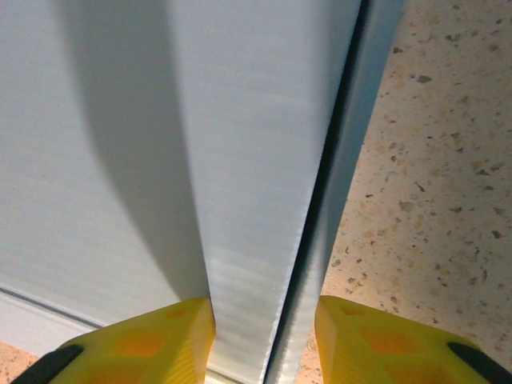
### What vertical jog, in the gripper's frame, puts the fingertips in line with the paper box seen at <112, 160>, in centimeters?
up: 4.0 cm

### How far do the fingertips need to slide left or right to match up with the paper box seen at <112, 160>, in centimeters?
left: 4.5 cm

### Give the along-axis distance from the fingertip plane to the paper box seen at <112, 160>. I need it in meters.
0.020 m

